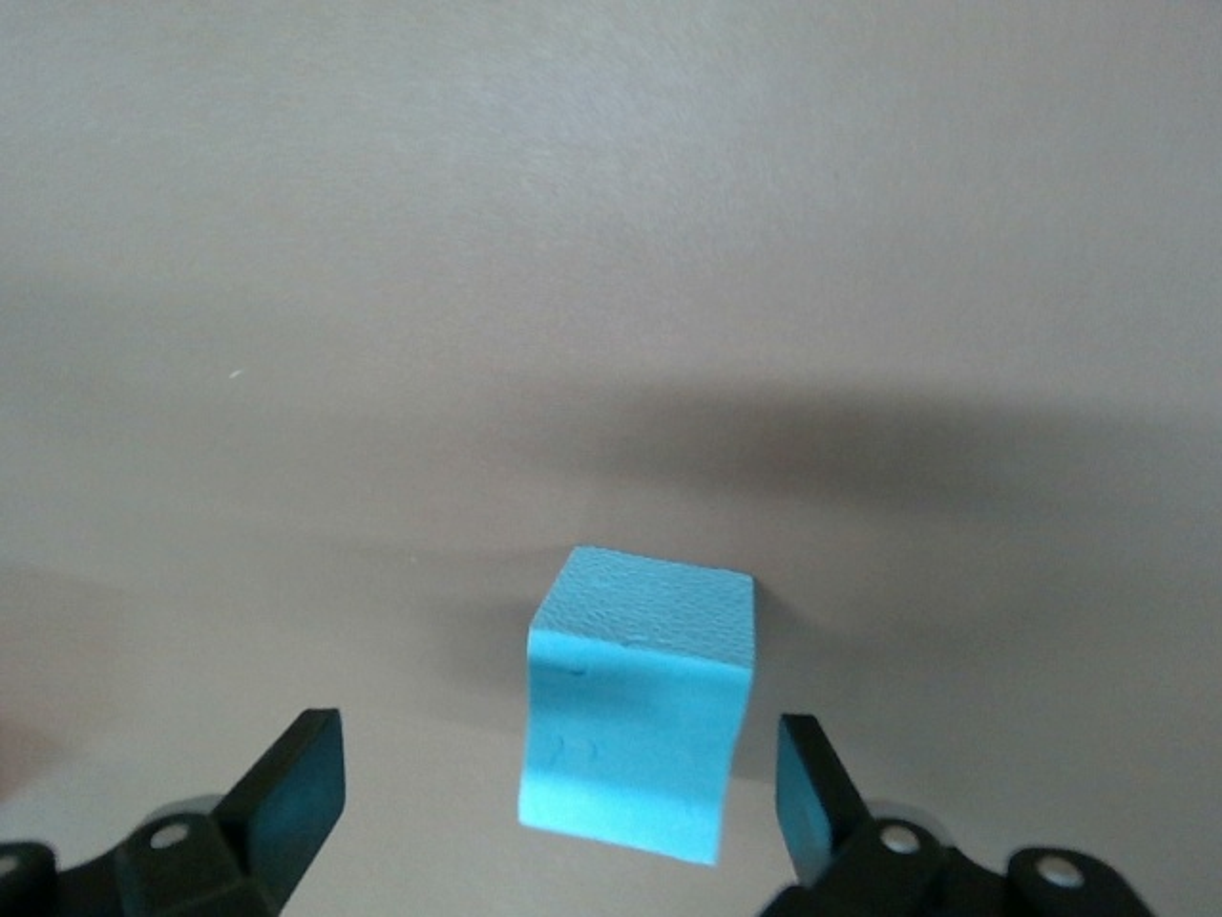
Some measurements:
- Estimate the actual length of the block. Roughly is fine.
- ~3 inches
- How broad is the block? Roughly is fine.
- ~2 inches
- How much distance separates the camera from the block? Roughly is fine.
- ~8 inches
